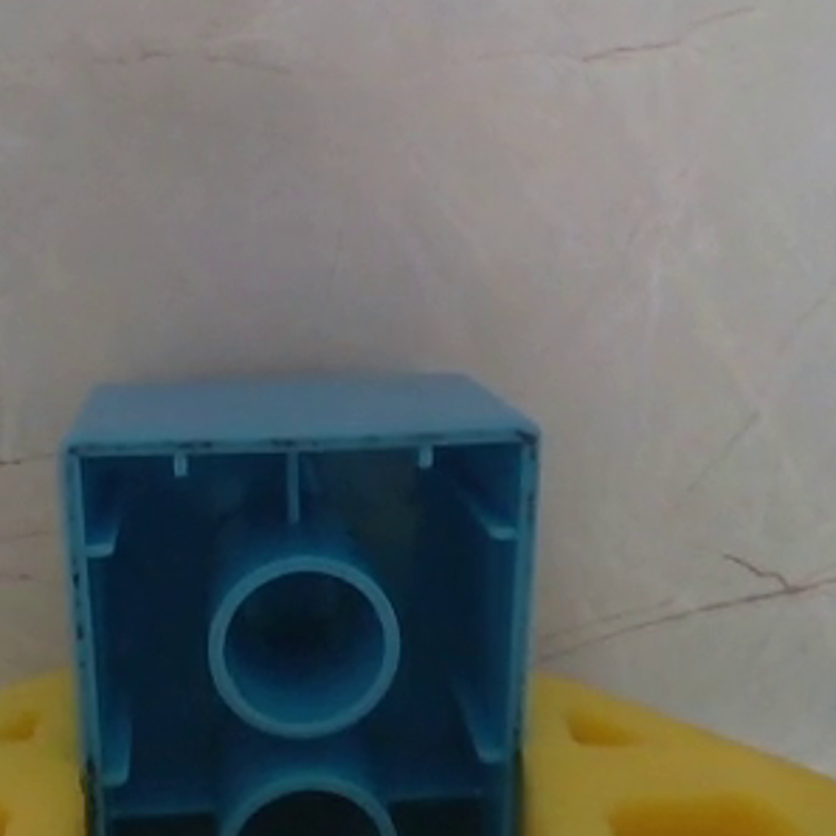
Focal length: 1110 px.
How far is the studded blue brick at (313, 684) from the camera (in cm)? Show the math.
True size ~ 3.0 cm
Opposite edges: (80, 684), (522, 684)
Apparent size = 522 - 80 = 442 px
Depth = focal length * true size / apparent size = 1110 * 3.0 / 442 = 7.5 cm
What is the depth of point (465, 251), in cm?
9.7
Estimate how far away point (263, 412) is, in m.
0.080
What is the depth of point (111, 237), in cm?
9.3
